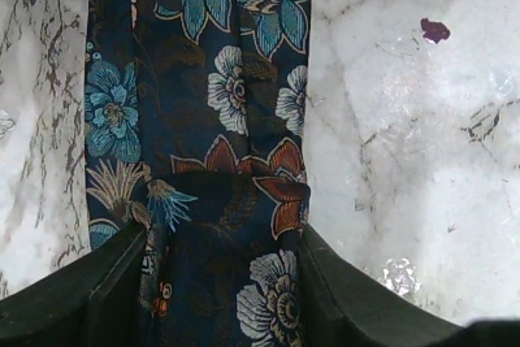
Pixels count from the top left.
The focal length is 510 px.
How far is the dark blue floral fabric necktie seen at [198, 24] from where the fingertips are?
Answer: 0.061 m
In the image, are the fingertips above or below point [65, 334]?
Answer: above
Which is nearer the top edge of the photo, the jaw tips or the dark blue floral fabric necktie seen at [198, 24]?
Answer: the dark blue floral fabric necktie seen at [198, 24]
